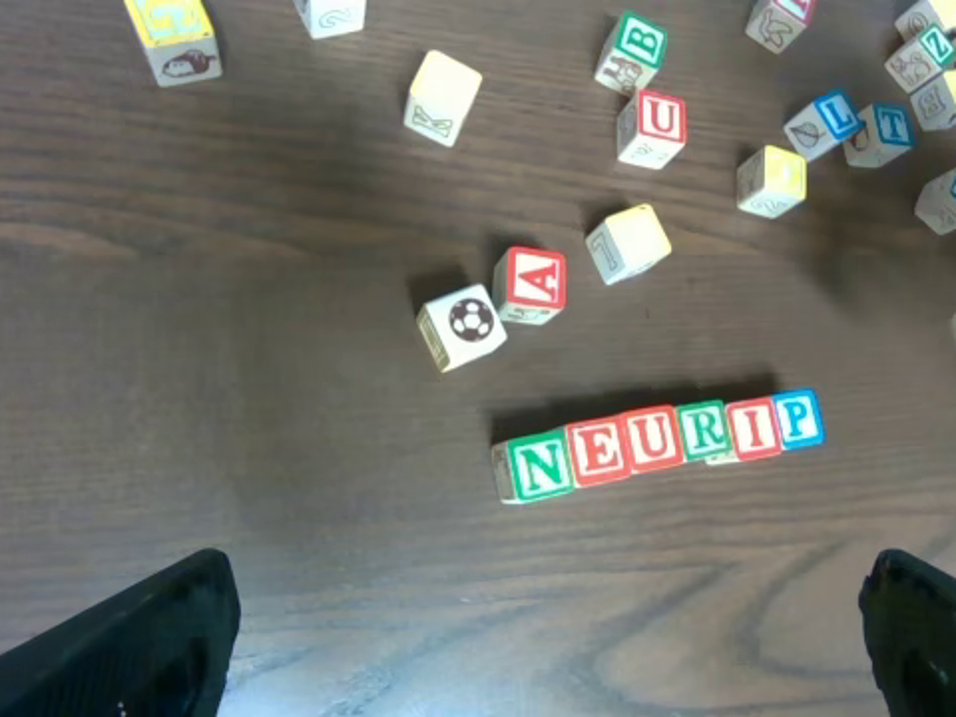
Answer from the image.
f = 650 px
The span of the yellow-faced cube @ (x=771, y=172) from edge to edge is 4 cm.
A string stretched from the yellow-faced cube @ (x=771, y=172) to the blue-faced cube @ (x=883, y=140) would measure 10 cm.
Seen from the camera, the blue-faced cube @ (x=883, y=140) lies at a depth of 42 cm.
